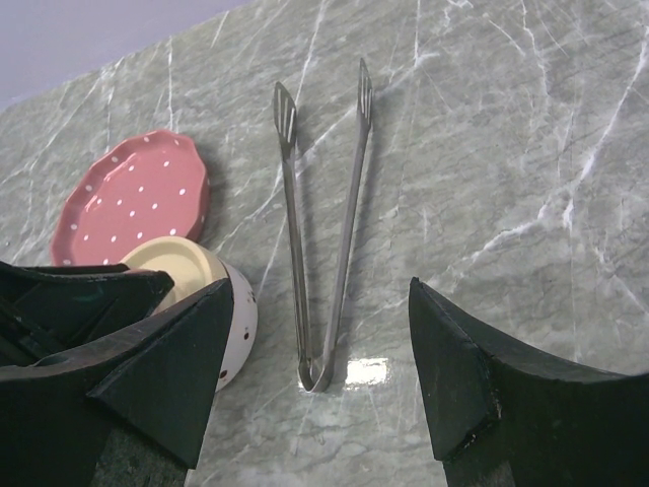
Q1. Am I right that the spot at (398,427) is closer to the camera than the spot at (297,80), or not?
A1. yes

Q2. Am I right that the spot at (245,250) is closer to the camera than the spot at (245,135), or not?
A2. yes

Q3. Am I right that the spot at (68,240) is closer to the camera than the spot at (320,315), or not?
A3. no

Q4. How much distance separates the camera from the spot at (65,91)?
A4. 59.4 cm

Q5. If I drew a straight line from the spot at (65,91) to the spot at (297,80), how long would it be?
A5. 41.0 cm

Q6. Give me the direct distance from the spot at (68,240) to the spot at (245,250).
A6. 22.2 cm

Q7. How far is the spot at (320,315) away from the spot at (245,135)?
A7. 21.3 cm

